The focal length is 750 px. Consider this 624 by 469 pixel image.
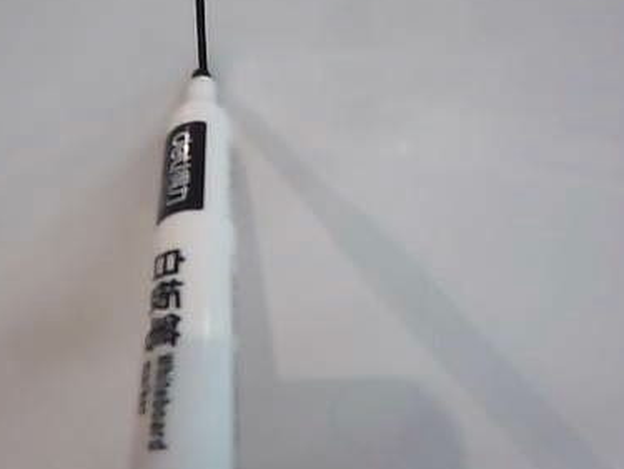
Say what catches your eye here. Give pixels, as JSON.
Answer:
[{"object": "large glossy white whiteboard", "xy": [513, 113]}]

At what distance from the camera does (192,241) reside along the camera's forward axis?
14.9cm

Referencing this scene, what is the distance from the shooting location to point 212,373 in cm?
12.2

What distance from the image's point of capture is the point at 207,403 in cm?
11.6

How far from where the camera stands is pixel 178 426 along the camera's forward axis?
0.110 m

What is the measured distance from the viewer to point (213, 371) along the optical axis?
122 mm

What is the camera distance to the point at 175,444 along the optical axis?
0.353ft

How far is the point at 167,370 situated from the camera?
120 millimetres
